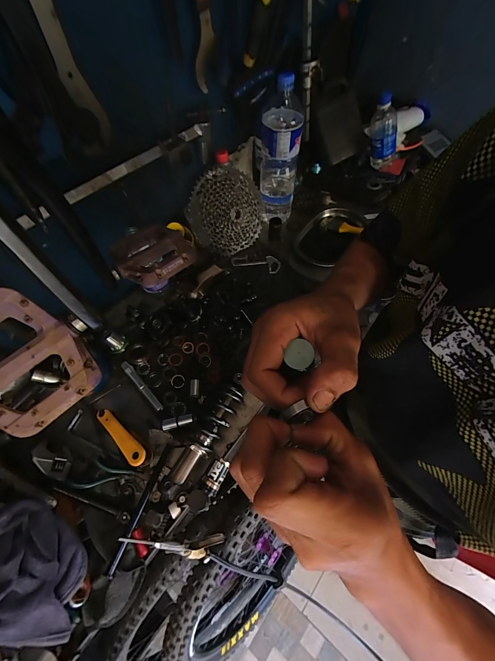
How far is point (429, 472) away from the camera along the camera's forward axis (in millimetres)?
277

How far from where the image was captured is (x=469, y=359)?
8.18 inches

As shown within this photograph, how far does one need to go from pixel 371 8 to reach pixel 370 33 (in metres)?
0.046

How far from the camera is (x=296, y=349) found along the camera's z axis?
7.87 inches

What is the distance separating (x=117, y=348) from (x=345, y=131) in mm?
820

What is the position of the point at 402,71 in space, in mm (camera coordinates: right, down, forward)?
(465, -779, 799)

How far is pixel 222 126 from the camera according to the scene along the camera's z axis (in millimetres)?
586

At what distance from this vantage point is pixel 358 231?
0.690 metres

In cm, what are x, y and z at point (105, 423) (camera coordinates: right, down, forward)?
(-25.5, 16.6, 47.7)

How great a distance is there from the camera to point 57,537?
35.9cm

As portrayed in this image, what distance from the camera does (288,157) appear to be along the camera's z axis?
0.596 meters

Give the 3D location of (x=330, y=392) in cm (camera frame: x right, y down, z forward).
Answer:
(5.6, 4.1, 17.8)

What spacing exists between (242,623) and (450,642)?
1003 millimetres

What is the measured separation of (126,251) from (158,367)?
0.883 ft

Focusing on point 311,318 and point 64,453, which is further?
point 64,453

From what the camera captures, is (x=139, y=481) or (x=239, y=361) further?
(x=239, y=361)

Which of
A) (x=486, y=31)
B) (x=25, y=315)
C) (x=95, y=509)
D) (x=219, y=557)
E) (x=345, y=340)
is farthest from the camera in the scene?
(x=486, y=31)

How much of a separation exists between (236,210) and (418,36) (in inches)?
30.14

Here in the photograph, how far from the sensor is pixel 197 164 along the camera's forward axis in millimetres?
580

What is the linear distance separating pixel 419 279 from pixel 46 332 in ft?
1.170

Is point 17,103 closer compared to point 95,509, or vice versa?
point 17,103

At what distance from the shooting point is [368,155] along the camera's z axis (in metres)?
0.774

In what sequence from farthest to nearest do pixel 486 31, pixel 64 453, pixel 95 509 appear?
pixel 486 31 > pixel 64 453 > pixel 95 509
